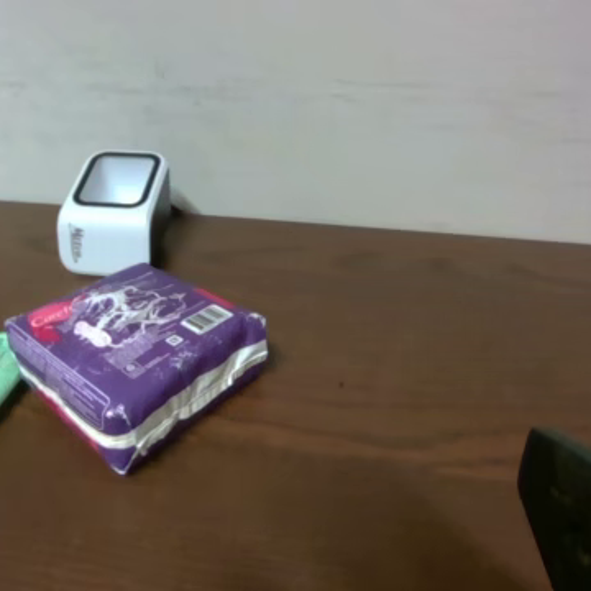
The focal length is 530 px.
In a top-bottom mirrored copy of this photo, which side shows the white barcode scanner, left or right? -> left
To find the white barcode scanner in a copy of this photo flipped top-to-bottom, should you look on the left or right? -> left
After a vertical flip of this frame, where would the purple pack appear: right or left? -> left
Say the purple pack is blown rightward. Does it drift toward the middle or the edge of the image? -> the middle
